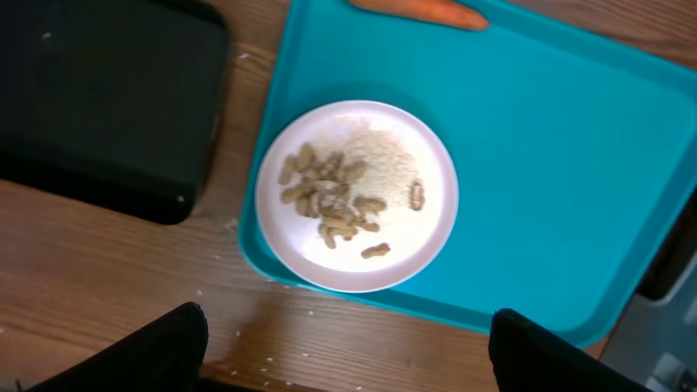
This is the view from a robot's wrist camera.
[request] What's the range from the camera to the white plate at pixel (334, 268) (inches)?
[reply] around 14.3 in
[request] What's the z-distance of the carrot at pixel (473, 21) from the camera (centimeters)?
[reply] around 29.2 cm
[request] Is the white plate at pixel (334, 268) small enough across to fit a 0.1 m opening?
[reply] no
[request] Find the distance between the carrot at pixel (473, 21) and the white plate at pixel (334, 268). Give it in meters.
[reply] around 0.259 m
